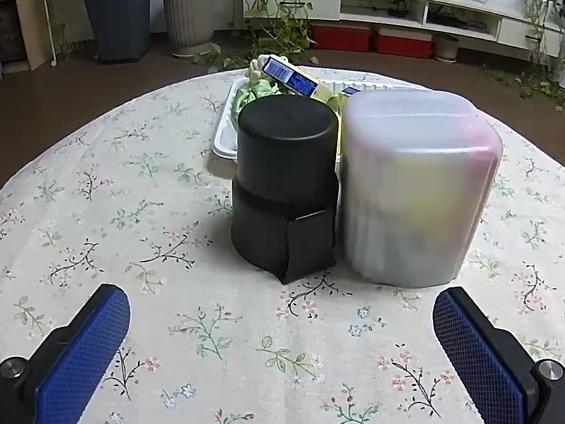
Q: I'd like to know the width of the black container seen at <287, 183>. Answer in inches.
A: 3 in
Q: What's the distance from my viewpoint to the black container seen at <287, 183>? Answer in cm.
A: 24 cm
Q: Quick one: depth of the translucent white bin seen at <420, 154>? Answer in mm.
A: 206 mm
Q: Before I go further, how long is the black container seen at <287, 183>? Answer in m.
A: 0.14 m
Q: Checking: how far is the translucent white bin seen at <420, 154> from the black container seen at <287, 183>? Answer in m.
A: 0.09 m
